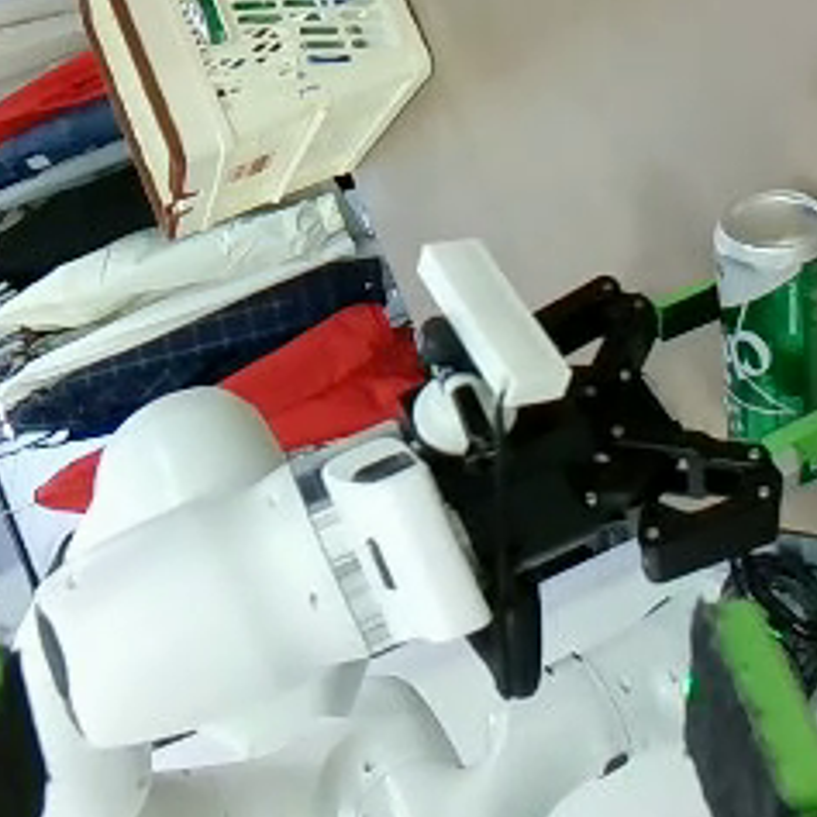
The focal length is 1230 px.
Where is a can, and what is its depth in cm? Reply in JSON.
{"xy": [777, 246], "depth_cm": 48.6}
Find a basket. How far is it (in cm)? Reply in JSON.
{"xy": [246, 18], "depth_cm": 88.0}
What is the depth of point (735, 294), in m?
0.50
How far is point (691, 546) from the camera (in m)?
0.48
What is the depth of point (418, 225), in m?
1.12
